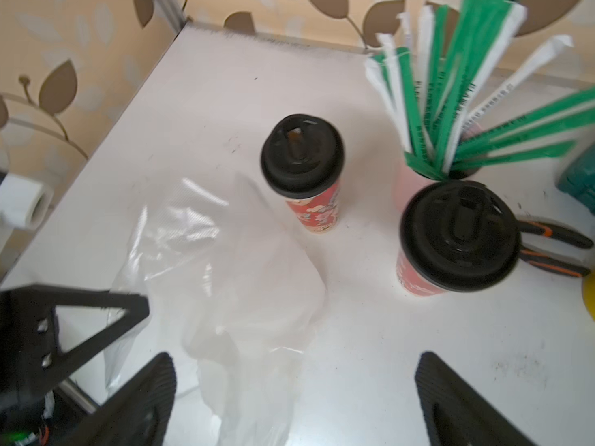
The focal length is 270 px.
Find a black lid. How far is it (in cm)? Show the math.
Location: (458, 223)
Edge pixels: (426, 277), (494, 194)
Span in pixels = √((494 − 426)² + (277 − 194)²) = 107 px
Real span ≈ 8.1 cm
Depth = focal length × real span ÷ span in pixels = 270 × 8.1 ÷ 107 = 20.4 cm
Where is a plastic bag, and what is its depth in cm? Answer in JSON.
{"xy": [236, 361], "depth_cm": 38.4}
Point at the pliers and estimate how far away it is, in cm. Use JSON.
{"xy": [547, 230], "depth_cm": 34.7}
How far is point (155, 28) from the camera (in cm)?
70.3
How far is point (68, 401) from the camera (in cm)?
40.3
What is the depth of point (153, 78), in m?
0.656
